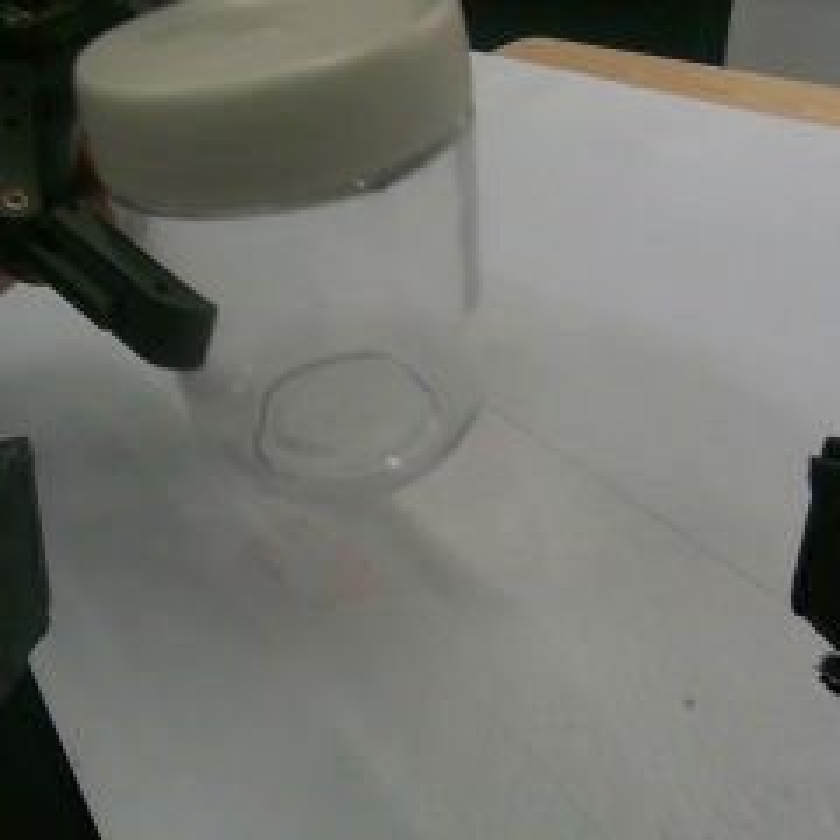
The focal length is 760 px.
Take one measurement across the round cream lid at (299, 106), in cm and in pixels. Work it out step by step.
True size ≈ 7.6 cm
Edges: (78, 106), (470, 106)
Apparent size = 470 - 78 = 392 px
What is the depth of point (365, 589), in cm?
26.5
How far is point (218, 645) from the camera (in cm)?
26.0
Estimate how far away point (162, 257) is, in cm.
16.2
